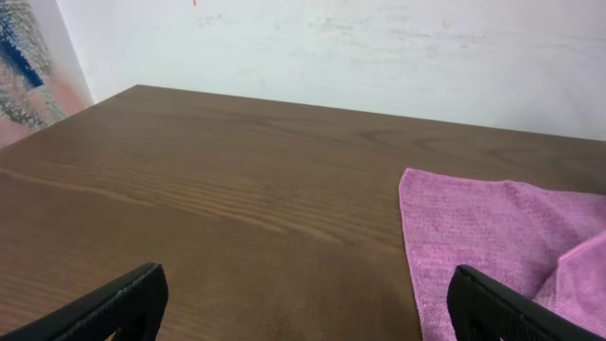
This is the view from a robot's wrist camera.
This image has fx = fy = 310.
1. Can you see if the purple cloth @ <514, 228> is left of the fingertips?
no
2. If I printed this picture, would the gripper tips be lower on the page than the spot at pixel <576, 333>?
No.
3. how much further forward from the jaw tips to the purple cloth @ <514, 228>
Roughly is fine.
Still 21 cm.
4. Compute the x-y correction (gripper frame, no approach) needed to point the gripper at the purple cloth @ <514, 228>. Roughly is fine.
Move the gripper 24 cm to the right and 14 cm down.
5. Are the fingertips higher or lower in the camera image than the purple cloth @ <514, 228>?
The fingertips are lower in the camera image.
